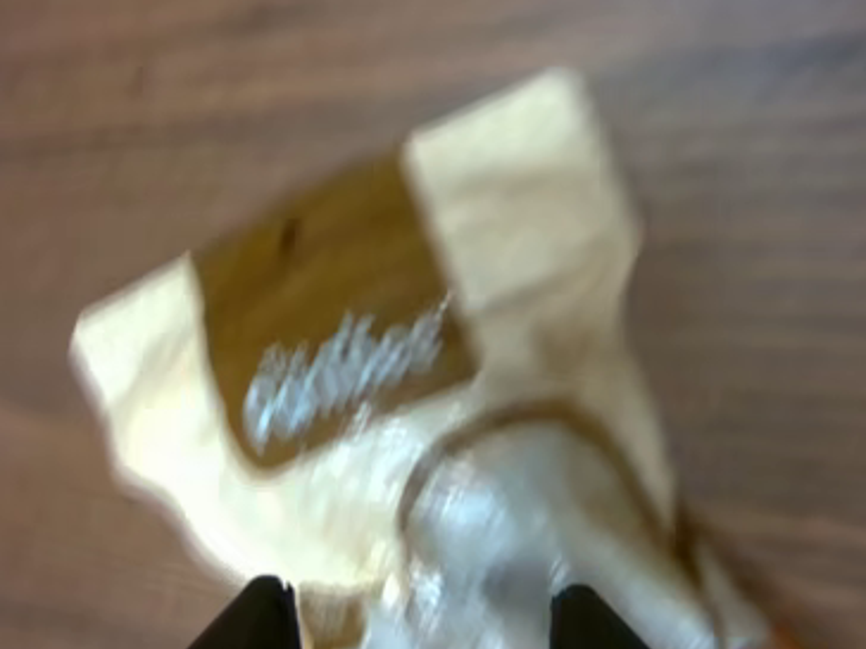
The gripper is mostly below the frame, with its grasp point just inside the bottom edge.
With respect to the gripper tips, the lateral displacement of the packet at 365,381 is 0.019m to the left.
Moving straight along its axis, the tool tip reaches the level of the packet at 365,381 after 0.097m.
